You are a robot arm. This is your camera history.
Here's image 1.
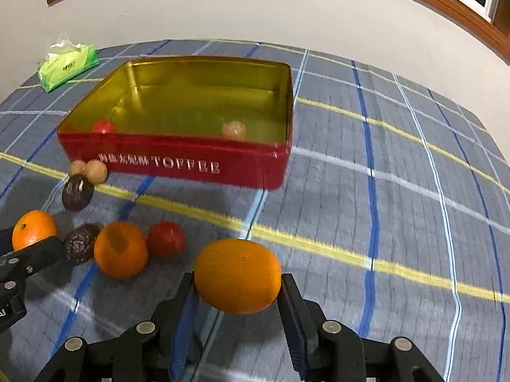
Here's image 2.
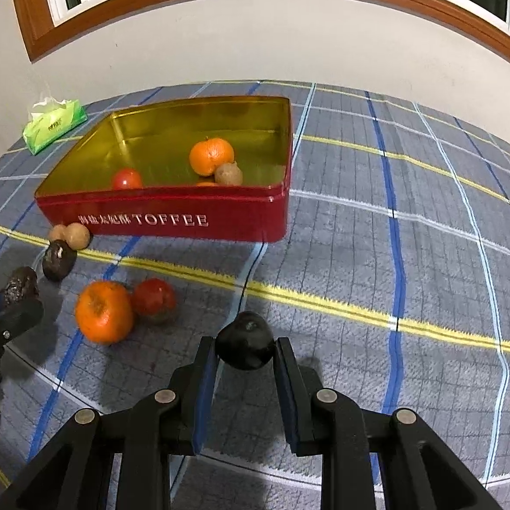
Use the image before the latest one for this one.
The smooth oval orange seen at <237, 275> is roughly 0.039 m across.
